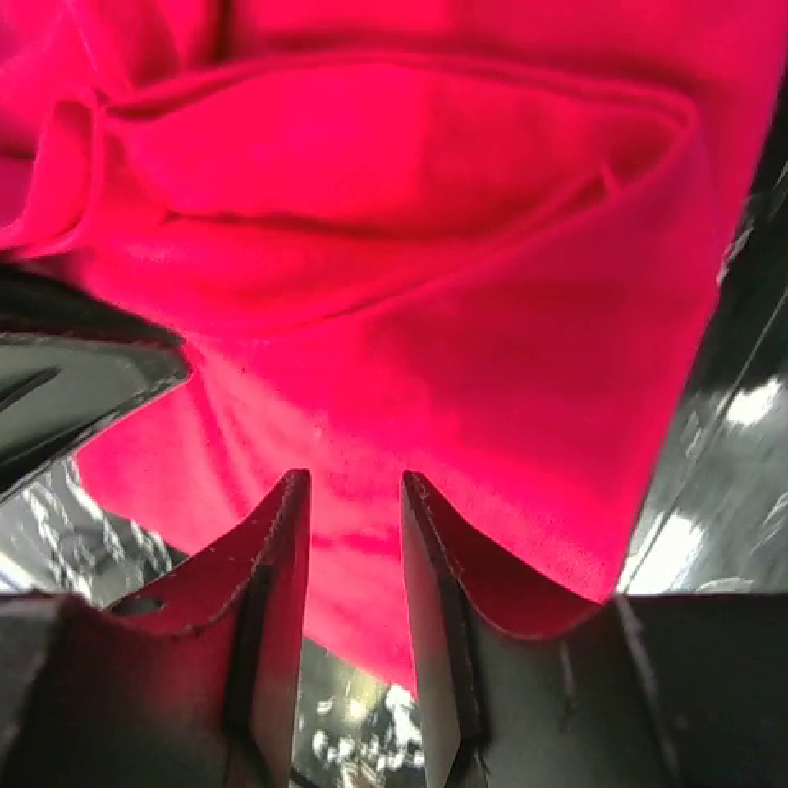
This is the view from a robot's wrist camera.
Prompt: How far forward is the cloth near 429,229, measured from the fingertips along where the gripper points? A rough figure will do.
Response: 0.03 meters forward.

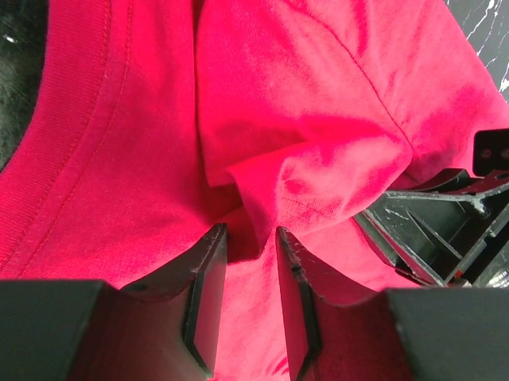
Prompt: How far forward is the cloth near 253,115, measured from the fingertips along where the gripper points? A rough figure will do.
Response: 0.04 meters forward.

